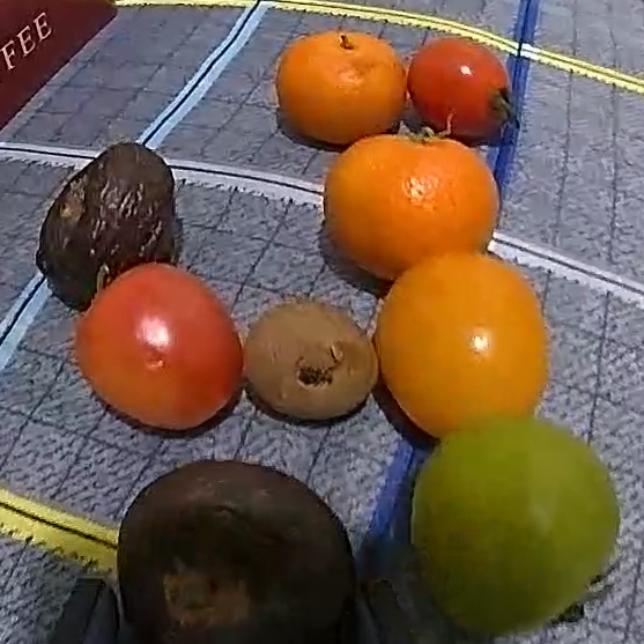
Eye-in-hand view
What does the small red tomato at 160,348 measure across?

3.4 centimeters

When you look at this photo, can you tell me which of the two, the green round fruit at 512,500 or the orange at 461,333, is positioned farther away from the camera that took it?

the orange

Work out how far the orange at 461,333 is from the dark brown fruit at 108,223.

8.1 centimeters

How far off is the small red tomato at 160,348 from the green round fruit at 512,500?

7.0 centimeters

